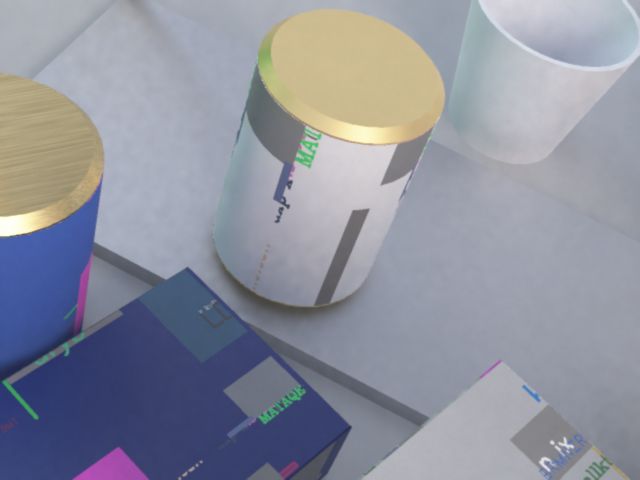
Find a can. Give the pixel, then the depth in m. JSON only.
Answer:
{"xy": [323, 154], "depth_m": 0.393}

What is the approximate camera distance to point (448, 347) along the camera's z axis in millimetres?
473

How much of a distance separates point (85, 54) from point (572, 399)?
288 millimetres

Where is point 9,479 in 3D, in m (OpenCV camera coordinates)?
(-0.102, 0.079, 0.354)

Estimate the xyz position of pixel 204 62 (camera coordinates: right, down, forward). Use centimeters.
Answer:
(-6.0, -9.2, 55.3)

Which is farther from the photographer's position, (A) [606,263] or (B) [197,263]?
(A) [606,263]

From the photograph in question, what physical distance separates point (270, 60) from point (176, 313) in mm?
103

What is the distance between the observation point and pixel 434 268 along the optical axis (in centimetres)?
50.1

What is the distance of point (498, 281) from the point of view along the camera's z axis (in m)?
0.506

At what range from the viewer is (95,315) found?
0.450 m

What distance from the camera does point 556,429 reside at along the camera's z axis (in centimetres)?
27.1

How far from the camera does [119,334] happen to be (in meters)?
0.400

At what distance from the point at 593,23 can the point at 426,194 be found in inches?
5.41

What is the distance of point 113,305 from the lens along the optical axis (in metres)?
0.455

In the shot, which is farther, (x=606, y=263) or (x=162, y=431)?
(x=606, y=263)

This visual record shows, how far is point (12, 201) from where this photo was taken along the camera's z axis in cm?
33.7

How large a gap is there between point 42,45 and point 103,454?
0.257m

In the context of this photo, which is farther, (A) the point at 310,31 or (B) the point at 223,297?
(B) the point at 223,297
